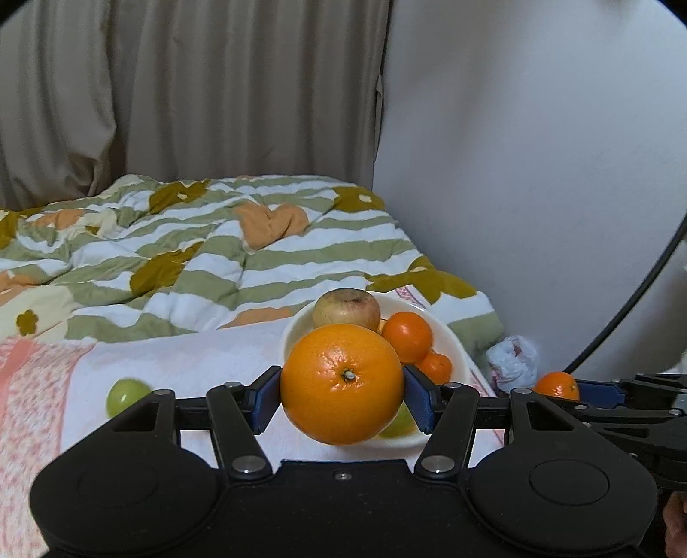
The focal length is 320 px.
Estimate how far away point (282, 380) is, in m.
0.135
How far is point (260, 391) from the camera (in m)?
0.117
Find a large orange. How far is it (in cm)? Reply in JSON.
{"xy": [342, 376], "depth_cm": 12.5}
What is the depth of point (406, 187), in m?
1.158
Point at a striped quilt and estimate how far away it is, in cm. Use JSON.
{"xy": [146, 258], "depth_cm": 71.6}
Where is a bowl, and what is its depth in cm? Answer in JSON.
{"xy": [447, 344], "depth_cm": 35.8}
